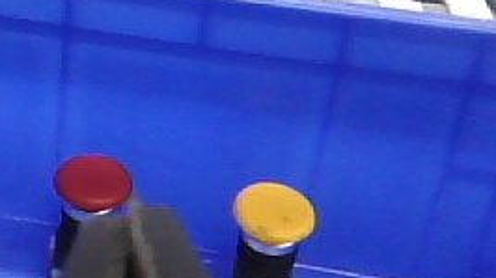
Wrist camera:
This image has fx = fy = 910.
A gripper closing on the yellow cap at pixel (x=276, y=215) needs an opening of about 1.5 in.
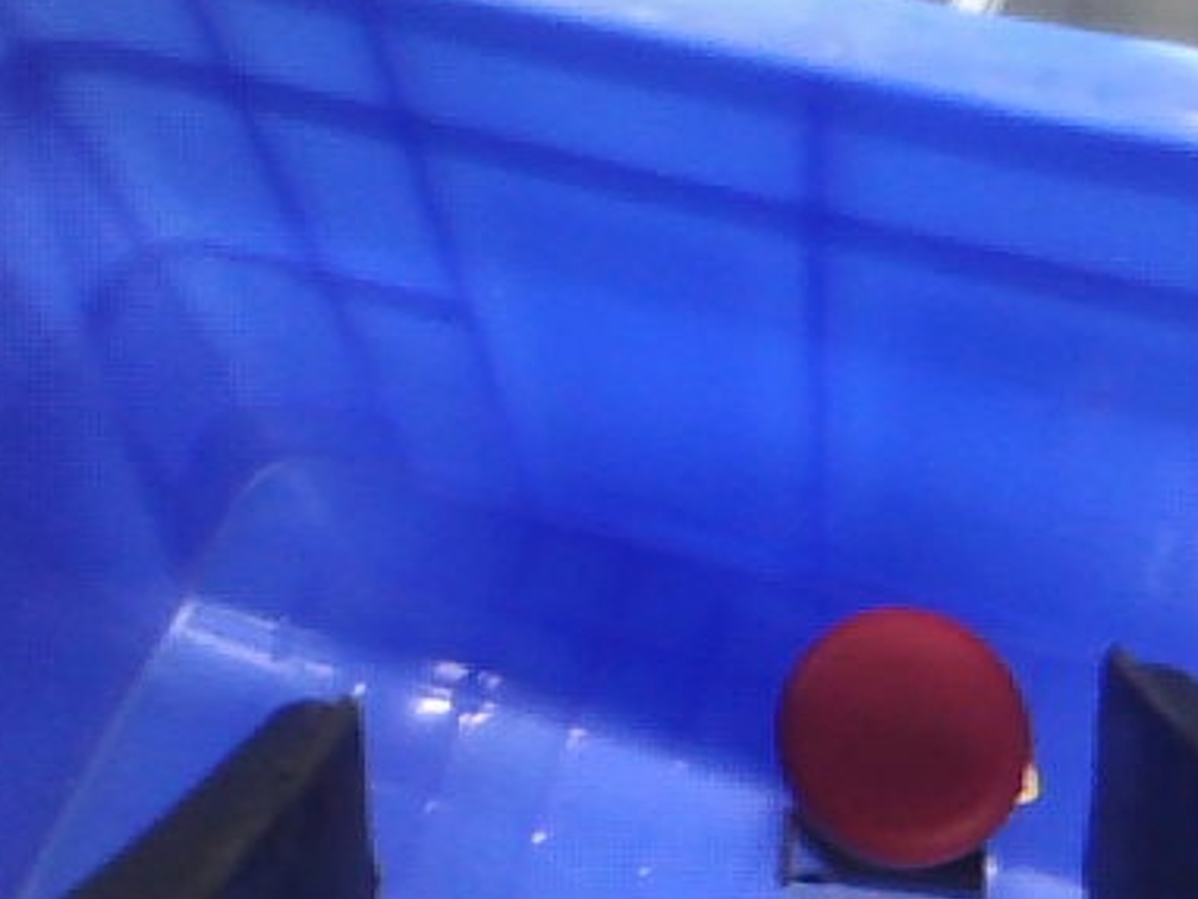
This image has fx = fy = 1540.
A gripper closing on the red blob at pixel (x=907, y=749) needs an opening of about 1.4 in.
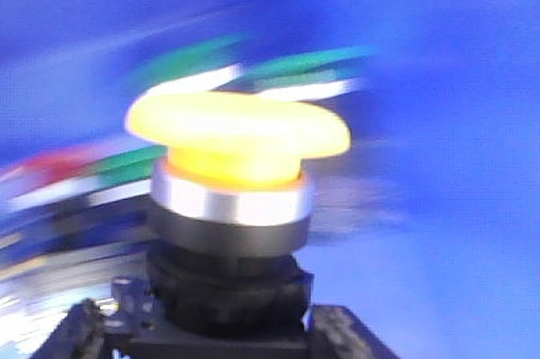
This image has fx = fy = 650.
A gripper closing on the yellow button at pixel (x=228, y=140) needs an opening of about 0.7 in.
